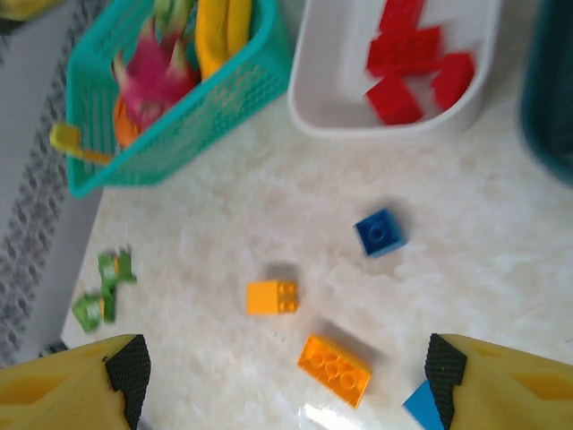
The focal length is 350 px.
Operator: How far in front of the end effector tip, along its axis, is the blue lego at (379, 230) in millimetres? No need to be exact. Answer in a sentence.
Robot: Looking down the gripper's axis, the fingertips are behind the blue lego at (379, 230) by 196 mm.
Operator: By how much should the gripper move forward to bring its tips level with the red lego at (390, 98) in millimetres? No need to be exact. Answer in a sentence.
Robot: Along where the gripper points, the separation between its tips and the red lego at (390, 98) is 239 mm.
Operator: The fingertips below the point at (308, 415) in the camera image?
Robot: No.
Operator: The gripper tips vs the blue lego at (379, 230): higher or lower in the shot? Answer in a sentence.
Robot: In the shot, the gripper tips appear lower than the blue lego at (379, 230).
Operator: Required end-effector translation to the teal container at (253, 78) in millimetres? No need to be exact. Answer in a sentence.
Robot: In the end effector's own frame, reaching the teal container at (253, 78) takes a move of 33 mm left, 45 mm up and 319 mm forward.
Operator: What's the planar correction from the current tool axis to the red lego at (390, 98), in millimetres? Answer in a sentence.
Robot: The alignment correction needed for the red lego at (390, 98) in gripper coordinates is 88 mm right and 35 mm up.
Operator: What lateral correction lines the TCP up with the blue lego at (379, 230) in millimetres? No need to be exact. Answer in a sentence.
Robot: The left/right displacement of the blue lego at (379, 230) relative to the tool tip is 79 mm right.
